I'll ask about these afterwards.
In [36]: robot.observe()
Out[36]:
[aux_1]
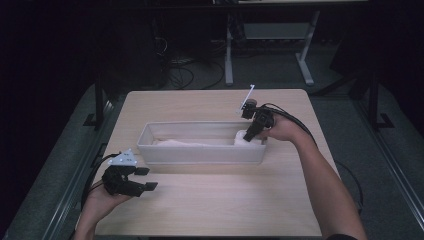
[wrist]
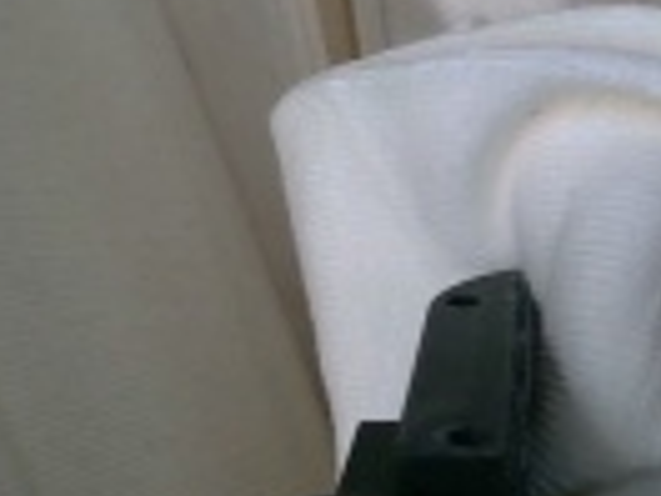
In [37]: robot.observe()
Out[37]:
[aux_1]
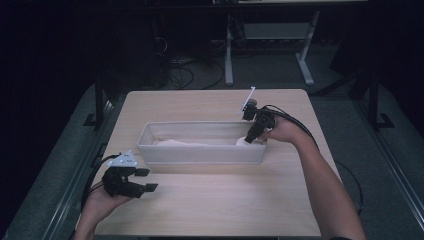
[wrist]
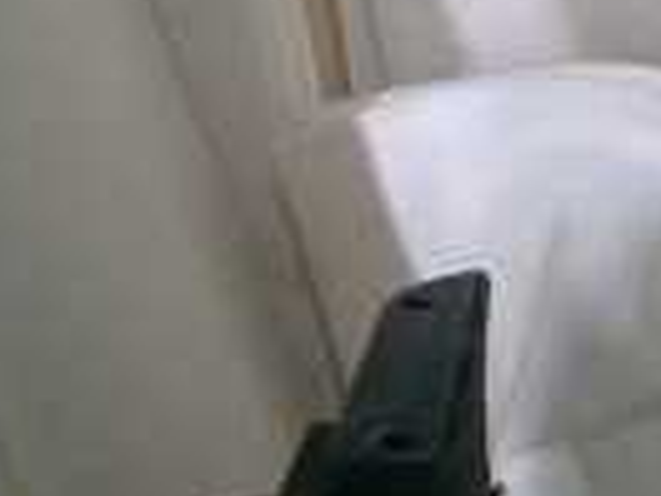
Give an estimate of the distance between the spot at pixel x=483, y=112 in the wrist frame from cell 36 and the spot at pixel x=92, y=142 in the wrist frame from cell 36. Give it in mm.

51

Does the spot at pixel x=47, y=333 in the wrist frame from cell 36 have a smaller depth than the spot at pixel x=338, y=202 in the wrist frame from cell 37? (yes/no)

yes

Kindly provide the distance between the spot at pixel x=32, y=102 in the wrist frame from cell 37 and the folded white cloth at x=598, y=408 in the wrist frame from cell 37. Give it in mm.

69

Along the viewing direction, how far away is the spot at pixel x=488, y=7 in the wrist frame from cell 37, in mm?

173

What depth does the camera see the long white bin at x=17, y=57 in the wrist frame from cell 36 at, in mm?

128

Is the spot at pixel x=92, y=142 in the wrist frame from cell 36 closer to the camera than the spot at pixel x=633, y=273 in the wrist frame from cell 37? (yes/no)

no

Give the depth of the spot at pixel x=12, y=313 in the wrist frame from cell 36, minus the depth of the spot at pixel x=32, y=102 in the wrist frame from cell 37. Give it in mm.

-22

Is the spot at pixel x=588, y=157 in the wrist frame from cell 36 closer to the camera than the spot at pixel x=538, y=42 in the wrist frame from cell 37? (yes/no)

yes

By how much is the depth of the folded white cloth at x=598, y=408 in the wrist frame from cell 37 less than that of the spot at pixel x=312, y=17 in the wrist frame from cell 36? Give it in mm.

77

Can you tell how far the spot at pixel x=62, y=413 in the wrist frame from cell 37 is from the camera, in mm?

102

